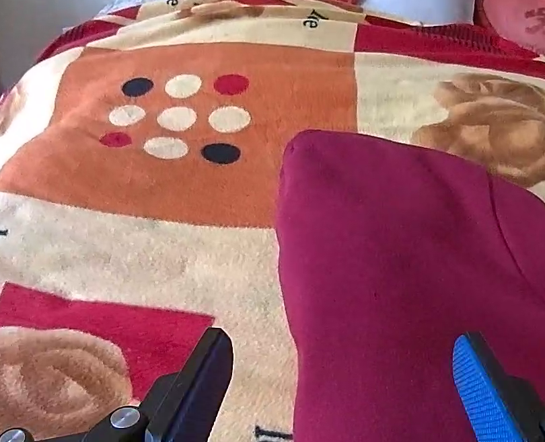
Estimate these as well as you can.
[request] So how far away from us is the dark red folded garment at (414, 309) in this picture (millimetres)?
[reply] 200
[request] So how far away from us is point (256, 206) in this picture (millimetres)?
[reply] 334
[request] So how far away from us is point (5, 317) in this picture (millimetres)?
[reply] 251
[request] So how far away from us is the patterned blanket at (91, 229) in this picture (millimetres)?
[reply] 312
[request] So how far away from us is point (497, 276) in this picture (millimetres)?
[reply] 217
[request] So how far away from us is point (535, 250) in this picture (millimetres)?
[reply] 229
